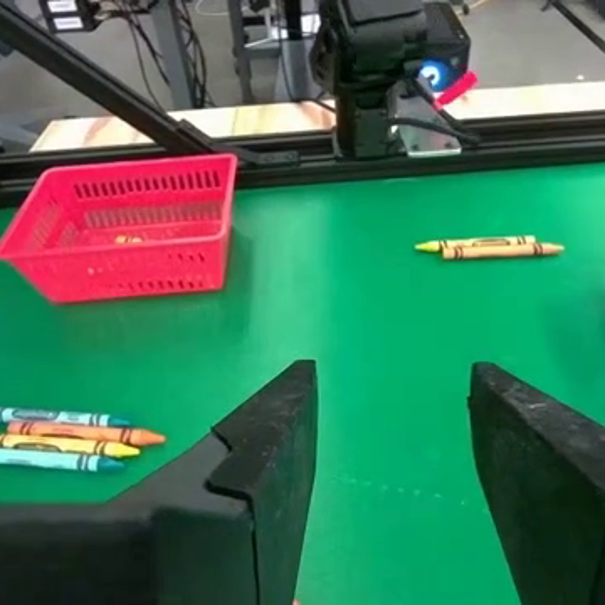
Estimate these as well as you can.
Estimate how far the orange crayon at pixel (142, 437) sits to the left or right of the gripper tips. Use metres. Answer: 0.129 m to the left or so.
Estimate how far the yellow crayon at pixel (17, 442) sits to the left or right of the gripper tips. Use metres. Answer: 0.199 m to the left or so.
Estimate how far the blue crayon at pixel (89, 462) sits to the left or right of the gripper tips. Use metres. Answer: 0.153 m to the left or so.
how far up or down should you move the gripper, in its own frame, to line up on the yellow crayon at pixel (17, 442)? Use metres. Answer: It's 0.129 m down.
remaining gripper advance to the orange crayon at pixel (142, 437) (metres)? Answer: About 0.164 m, forward only.
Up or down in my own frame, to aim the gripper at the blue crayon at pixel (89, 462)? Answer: The gripper should go down.
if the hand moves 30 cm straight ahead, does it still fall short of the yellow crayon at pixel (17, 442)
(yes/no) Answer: no
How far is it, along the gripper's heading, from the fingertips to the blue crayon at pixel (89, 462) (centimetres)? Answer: 15.0 cm.
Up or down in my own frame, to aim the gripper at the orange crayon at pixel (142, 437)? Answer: The gripper should go down.
